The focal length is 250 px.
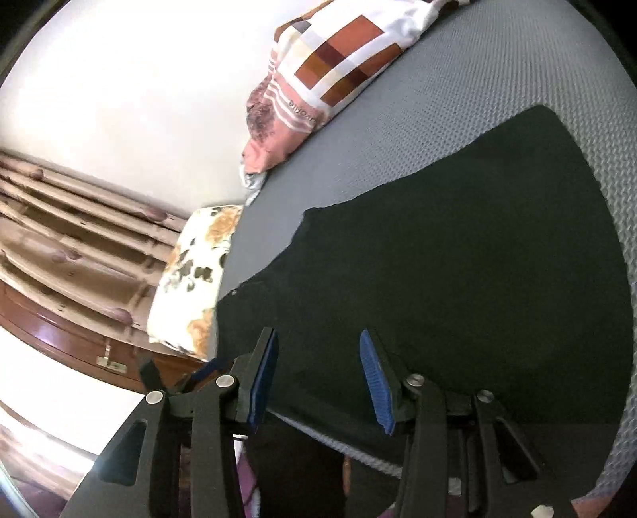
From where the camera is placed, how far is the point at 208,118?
23.60 inches

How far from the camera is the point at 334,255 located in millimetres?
222

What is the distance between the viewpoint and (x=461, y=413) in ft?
0.204

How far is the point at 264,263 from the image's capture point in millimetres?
448

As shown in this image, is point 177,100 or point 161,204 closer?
point 177,100

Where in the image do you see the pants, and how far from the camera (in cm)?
[438,279], 13.5 cm

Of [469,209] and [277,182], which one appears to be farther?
[277,182]

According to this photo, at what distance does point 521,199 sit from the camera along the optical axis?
9.9 centimetres

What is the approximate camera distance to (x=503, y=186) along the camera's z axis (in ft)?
0.362

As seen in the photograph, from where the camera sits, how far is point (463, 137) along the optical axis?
0.152 m

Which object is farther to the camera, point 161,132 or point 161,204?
point 161,204

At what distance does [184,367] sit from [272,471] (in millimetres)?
1079

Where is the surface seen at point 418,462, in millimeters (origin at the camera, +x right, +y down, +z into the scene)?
(25, 48, 43)

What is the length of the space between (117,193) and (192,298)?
2.848 ft

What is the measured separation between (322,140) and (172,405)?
1.484ft

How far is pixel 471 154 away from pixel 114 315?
1313 millimetres

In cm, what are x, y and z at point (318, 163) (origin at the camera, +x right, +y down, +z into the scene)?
(0.2, -18.0, 38.6)

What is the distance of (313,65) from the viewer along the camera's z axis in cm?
30.1
